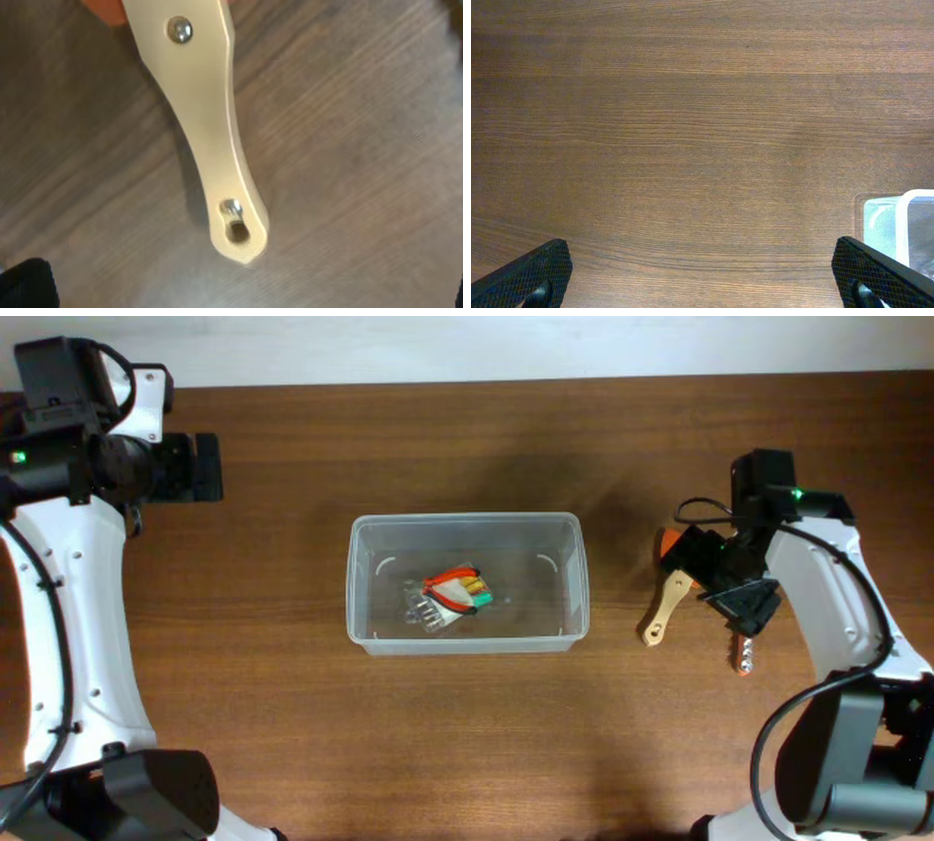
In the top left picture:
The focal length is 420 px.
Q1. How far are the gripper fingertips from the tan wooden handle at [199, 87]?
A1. 3.3 in.

